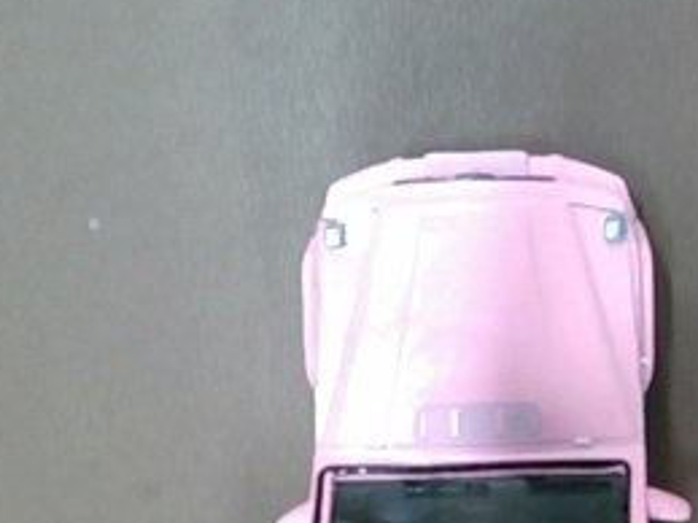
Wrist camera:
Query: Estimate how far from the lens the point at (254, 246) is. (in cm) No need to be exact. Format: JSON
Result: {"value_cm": 18}
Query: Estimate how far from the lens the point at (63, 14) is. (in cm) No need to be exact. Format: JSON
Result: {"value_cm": 18}
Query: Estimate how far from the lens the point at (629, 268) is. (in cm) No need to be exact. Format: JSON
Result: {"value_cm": 14}
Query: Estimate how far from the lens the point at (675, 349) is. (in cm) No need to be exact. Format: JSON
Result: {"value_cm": 16}
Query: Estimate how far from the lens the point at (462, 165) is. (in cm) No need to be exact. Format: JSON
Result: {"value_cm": 15}
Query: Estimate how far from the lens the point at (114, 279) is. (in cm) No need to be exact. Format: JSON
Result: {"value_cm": 18}
